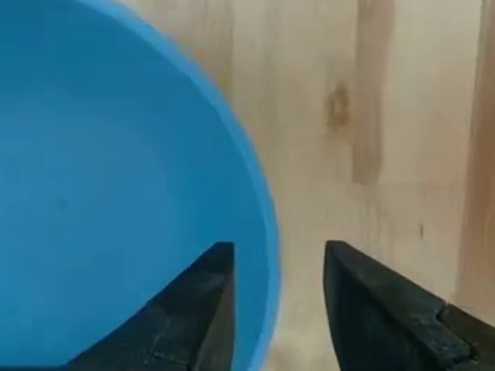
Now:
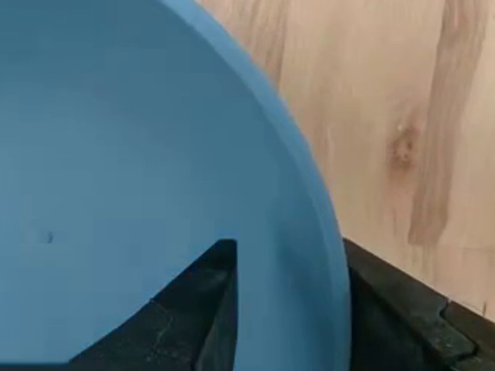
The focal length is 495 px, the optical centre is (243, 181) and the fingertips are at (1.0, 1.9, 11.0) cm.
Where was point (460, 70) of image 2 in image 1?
[378, 39]
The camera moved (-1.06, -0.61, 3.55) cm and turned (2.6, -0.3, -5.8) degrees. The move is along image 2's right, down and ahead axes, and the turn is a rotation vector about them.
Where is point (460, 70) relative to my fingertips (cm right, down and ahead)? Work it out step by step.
In image 1: (378, 39)
Lens distortion: small
With the camera's turn undone = (378, 39) rotated by (-2.6, 0.3, 5.8) degrees = (392, 77)
Shift in x = 392 − 460 = -68 px
Pixels from centre = 392 − 243 = 149 px
Depth = (focal length × move right − pixels from centre × move ahead) / shift = (495 × (-1.06) − 149 × 3.55) / (-68) = (-524.7 − 528.95) / (-68) = -1053.65 / (-68) = 15.5 cm
Right of the camera = (x − centre x) × depth / focal length = (460 − 243) × 15.5 / 495 = 6.8 cm
Down from the camera = (y − centre y) × depth / focal length = (70 − 181) × 15.5 / 495 = -3.5 cm
From the fingertips = (right, down, depth) − fingertips = (6.8, -3.5, 15.5) − (1.0, 1.9, 11.0) = (5.8, -5.4, 4.5) cm
Between the fingers? no
